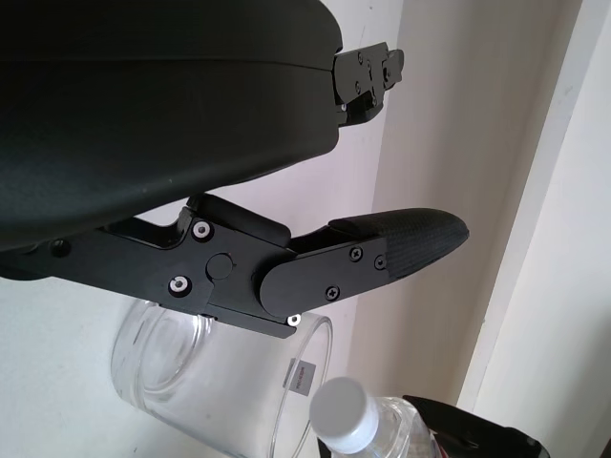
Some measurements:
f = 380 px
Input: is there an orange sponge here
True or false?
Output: false
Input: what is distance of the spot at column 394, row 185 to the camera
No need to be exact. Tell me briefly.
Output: The spot at column 394, row 185 sits about 54 cm away.
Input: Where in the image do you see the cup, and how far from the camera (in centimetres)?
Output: column 205, row 366, 20 cm
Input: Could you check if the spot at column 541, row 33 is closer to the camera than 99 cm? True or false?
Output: true
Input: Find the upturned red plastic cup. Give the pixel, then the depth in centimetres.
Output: I'd need a view that shows the upturned red plastic cup, and this one doesn't.
